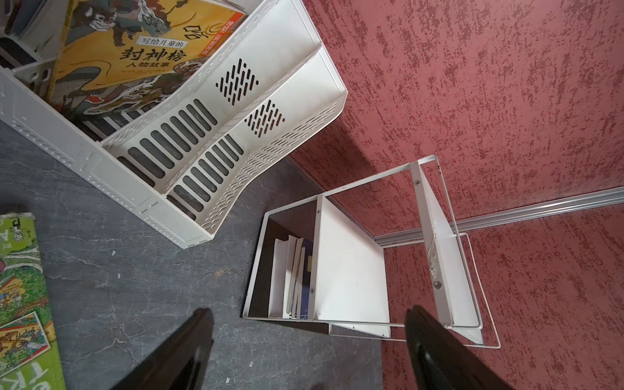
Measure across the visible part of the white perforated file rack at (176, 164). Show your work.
Physical span: about 40.7 cm
Edges: (66, 165), (346, 92)
Span in pixels = sqrt((346 - 66)^2 + (165 - 92)^2) = 289 px
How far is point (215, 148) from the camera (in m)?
0.457
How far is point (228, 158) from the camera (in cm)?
47.6
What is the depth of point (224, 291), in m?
0.398
